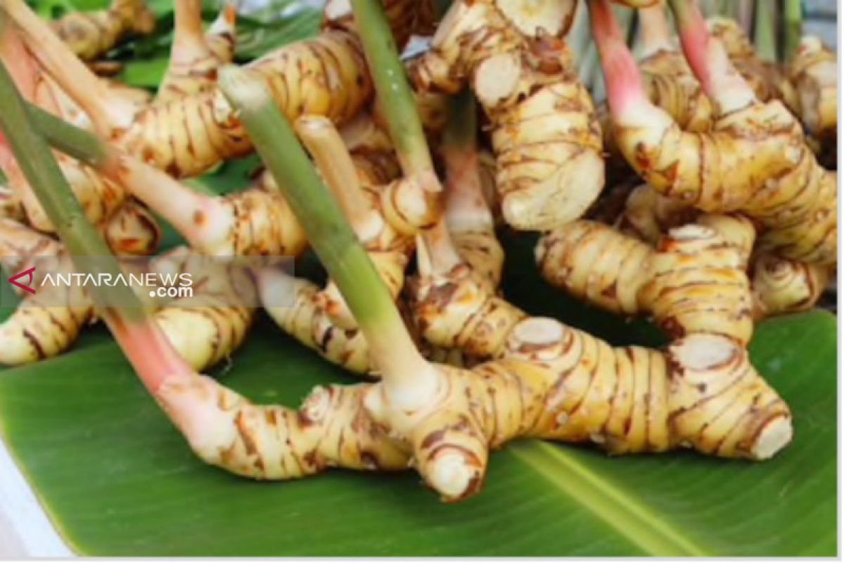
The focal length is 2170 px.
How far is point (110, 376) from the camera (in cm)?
84.2
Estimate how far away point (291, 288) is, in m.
0.843
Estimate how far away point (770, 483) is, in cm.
76.2
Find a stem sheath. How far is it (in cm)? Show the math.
Pixel: (328, 233)
Opposite edges: (229, 66), (425, 395)
Apparent span = √((425 − 229)² + (395 − 66)²) = 383 px
Actual span ≈ 12.0 cm
Distance = focal length × actual span / apparent span = 2170 × 12.0 / 383 = 68.0 cm
